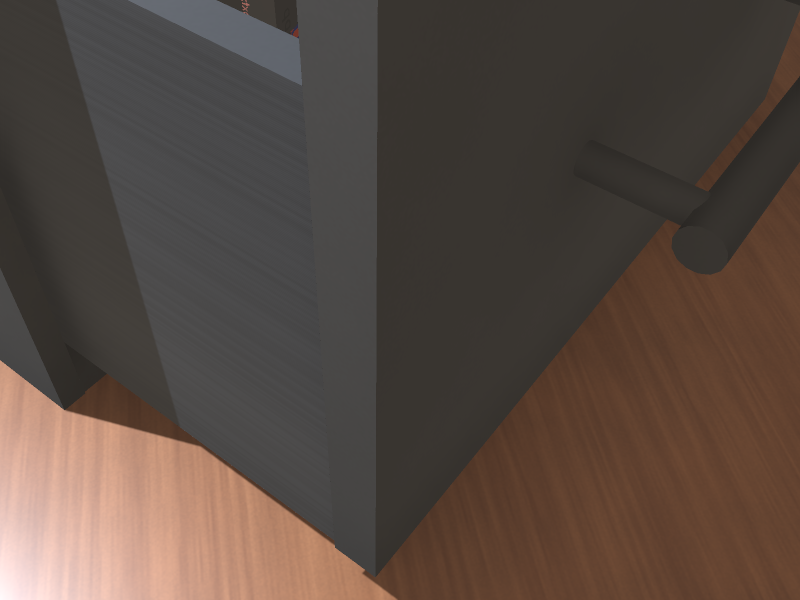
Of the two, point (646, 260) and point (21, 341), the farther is point (646, 260).
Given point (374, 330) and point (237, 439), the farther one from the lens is point (237, 439).
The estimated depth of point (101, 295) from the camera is 0.210 m.
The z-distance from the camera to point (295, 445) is 0.192 m.
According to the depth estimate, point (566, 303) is 0.230 m from the camera.
